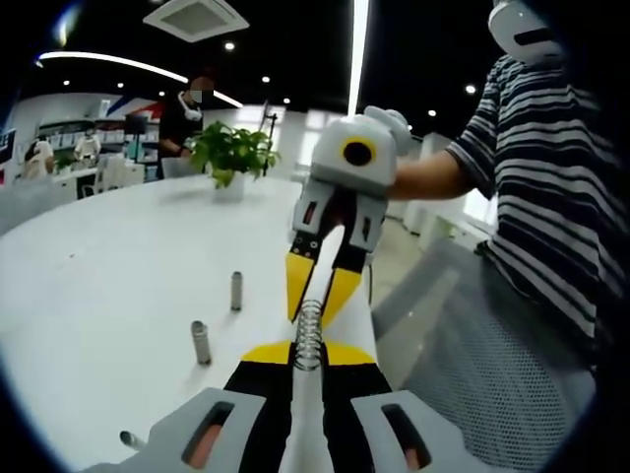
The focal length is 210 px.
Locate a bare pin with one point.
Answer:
[236, 290]

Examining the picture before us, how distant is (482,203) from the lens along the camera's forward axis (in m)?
2.769

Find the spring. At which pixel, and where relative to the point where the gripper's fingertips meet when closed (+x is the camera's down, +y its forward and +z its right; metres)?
(309,334), offset (-0.006, -0.001, -0.005)

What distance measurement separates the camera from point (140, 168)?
2138 mm

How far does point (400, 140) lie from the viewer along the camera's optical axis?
160mm

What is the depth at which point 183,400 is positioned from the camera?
0.395 ft

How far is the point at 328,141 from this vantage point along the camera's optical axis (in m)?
0.159

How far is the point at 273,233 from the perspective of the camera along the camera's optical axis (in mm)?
555

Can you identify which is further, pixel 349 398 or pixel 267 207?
pixel 267 207

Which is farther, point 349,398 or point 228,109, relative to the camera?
point 228,109

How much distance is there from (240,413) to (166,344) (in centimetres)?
19.8

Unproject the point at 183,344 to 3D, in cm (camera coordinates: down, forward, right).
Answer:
(11.1, 18.0, -14.3)

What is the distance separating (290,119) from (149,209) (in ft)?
14.093

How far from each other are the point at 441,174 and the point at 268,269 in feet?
1.143

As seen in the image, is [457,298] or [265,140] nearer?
[457,298]

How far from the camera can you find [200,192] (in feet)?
2.804

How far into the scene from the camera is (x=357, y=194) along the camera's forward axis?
0.194m

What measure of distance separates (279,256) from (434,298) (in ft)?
1.007

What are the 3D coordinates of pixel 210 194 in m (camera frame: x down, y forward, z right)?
(-0.226, 0.849, -0.464)
